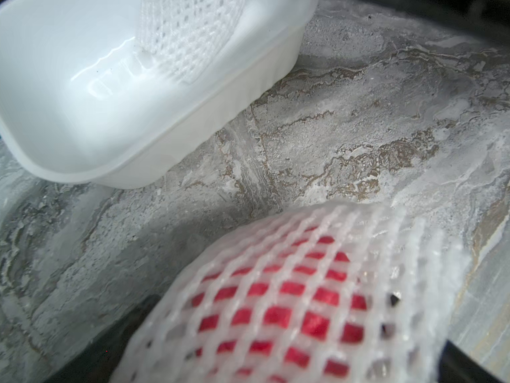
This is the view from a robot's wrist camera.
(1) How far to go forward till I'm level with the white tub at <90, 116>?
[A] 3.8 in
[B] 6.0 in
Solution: B
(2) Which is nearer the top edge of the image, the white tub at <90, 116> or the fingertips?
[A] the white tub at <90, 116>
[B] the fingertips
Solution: A
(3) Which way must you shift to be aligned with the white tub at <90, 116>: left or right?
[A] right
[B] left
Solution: B
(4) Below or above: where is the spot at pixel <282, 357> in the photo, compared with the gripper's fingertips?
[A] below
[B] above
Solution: A
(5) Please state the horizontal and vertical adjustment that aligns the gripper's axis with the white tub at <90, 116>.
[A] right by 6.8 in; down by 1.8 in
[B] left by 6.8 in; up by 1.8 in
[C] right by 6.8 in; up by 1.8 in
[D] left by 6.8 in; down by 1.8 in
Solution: B
